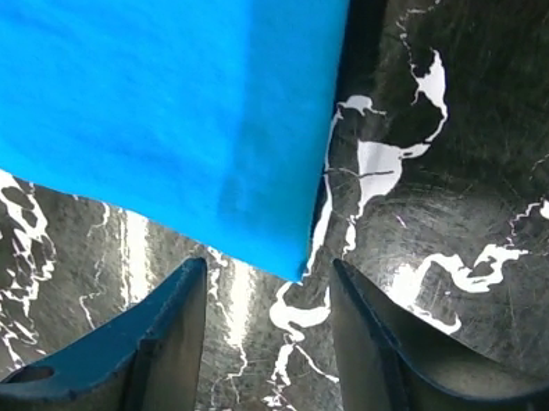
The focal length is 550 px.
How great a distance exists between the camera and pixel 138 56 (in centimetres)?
15.1

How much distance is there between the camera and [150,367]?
8.2 cm

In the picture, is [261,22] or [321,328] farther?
[321,328]

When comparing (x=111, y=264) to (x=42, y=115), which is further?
(x=111, y=264)

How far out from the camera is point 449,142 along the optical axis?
14.0 cm

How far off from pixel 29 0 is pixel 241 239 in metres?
0.093

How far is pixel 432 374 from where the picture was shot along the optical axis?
72mm

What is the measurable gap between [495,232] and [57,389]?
0.123 m

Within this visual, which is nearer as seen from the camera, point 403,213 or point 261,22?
point 261,22

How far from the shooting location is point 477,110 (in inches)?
5.23

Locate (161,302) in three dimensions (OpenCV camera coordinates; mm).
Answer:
(-23, 19, 109)

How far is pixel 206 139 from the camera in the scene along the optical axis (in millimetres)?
153

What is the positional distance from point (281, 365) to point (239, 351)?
0.019 m

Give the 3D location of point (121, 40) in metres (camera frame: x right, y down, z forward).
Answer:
(-0.043, -0.046, 0.151)

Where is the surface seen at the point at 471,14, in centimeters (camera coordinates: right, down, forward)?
(4.4, -4.3, 12.1)

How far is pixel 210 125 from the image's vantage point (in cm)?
15.0

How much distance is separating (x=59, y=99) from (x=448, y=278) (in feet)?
0.429

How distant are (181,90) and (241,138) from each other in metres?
0.021

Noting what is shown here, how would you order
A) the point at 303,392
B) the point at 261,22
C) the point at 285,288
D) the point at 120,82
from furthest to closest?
the point at 303,392 > the point at 285,288 > the point at 120,82 > the point at 261,22

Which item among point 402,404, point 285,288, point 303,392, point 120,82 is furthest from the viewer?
point 303,392

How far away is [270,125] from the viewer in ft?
0.464

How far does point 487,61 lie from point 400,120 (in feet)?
0.084

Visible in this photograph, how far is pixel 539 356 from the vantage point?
0.551ft
